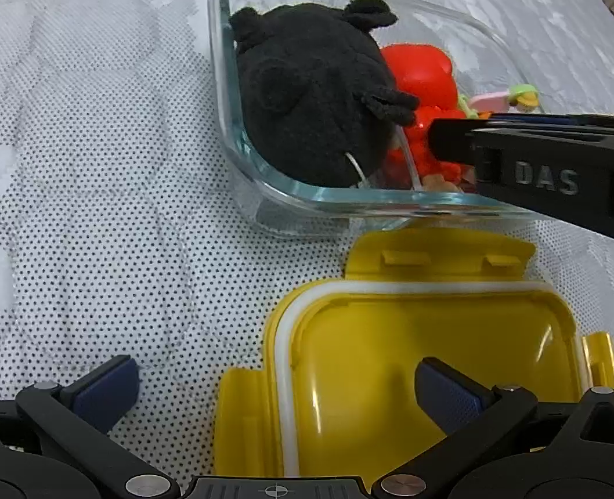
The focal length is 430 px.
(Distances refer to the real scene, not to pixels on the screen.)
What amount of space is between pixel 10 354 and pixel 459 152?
7.45 inches

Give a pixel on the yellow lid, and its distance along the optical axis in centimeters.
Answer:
(361,365), 18.0 centimeters

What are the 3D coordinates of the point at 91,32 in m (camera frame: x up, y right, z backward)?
(0.125, -0.120, -0.204)

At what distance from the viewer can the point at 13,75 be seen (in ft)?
0.582

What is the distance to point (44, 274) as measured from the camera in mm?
150

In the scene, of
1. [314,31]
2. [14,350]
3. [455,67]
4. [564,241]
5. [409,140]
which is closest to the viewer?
[14,350]

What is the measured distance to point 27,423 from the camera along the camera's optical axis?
7.4 cm

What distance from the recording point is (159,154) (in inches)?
7.46

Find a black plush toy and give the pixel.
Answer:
(309,98)

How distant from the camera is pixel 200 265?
175 millimetres

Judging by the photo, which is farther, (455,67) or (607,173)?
(455,67)

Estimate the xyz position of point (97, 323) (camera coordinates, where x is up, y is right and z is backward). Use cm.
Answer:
(-2.8, -8.0, -15.2)

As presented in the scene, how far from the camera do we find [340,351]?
0.586 ft

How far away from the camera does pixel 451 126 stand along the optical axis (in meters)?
0.161

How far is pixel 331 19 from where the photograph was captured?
0.539ft

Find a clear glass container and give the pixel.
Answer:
(219, 64)

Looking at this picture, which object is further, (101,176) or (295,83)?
(101,176)

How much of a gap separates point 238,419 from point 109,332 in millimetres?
59

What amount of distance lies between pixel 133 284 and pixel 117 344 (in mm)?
25

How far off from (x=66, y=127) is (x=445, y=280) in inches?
7.75
